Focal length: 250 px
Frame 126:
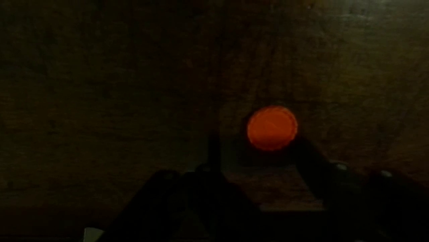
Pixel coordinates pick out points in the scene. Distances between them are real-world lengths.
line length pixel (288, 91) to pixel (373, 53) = 5.0 cm
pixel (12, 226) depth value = 20.7 cm
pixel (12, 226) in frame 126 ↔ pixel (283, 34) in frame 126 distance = 25.8 cm
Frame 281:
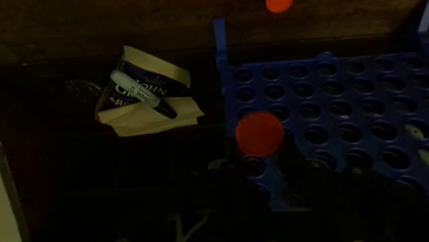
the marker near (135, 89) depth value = 38.0 cm
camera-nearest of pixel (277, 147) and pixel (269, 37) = Pixel (277, 147)
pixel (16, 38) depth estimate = 34.2 cm
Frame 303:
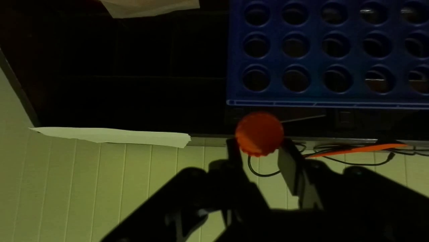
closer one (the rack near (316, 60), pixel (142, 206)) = Pixel (142, 206)
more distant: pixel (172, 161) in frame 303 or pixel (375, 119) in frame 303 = Pixel (172, 161) in frame 303
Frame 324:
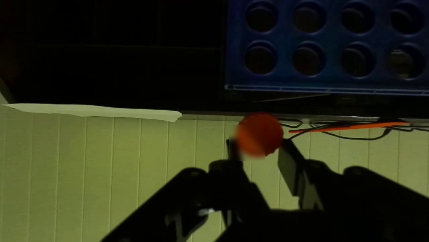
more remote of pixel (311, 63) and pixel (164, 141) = Pixel (164, 141)
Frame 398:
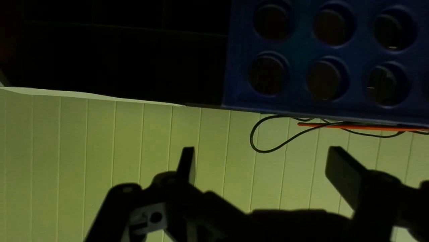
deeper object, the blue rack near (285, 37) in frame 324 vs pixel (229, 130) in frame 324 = Pixel (229, 130) in frame 324
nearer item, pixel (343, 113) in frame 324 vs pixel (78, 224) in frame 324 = Pixel (343, 113) in frame 324
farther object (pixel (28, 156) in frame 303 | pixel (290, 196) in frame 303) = Pixel (28, 156) in frame 303
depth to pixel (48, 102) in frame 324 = 42.4 cm
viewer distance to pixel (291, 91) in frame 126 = 14.8 cm
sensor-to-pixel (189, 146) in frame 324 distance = 73.1 cm
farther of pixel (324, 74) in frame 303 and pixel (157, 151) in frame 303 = Pixel (157, 151) in frame 303
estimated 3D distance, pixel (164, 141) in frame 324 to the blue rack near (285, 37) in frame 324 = 60.5 cm
